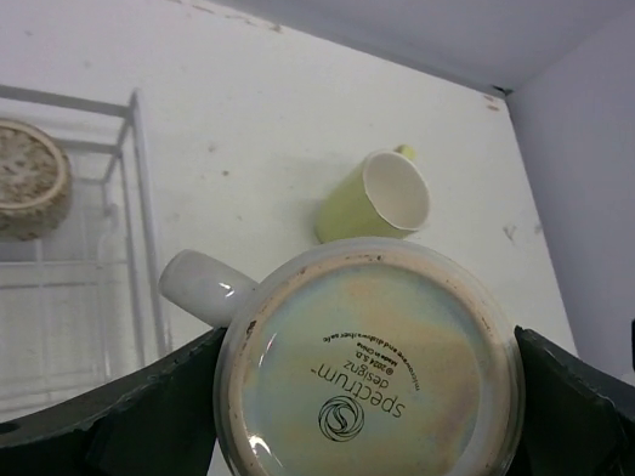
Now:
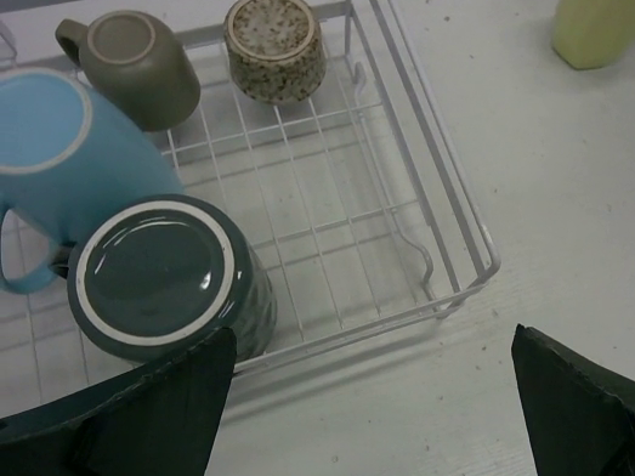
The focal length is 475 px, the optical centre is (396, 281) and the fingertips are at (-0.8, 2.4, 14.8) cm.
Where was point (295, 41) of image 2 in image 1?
[34, 190]
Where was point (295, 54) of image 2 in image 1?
[29, 206]
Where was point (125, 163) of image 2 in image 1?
out of view
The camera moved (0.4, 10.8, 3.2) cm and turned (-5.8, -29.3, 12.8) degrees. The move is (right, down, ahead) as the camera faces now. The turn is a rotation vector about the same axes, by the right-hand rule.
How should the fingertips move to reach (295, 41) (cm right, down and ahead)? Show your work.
In image 1: (34, 190)
Lens distortion: small
Without the rotation = (34, 190) rotated by (5.8, 29.3, -12.8) degrees = (312, 206)
Disparity in y = 206 - 41 = 165 px
Pixels from centre = 206 - 281 = -75 px
Depth = (focal length * move down - pixels from centre * move ahead) / disparity = (475 * 10.8 - (-75) * 3.2) / 165 = (5130 - (-240)) / 165 = 5370 / 165 = 32.5 cm
Right of the camera: about -7.0 cm
Down from the camera: about -16.6 cm
Offset = (right, down, depth) - fingertips = (-7.0, -16.6, 32.5) - (-0.8, 2.4, 14.8) = (-6.2, -19.0, 17.7) cm
Would the fingertips close on that exact spot? no
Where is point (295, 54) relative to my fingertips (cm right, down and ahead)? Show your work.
In image 1: (29, 206)
Lens distortion: small
Without the rotation = (29, 206) rotated by (5.8, 29.3, -12.8) degrees = (312, 220)
Disparity in y = 220 - 54 = 166 px
Pixels from centre = 220 - 281 = -61 px
Depth = (focal length * move down - pixels from centre * move ahead) / disparity = (475 * 10.8 - (-61) * 3.2) / 166 = (5130 - (-195.2)) / 166 = 5325.2 / 166 = 32.1 cm
Right of the camera: about -6.8 cm
Down from the camera: about -15.5 cm
Offset = (right, down, depth) - fingertips = (-6.8, -15.5, 32.1) - (-0.8, 2.4, 14.8) = (-6.0, -17.9, 17.3) cm
Would the fingertips close on that exact spot? no
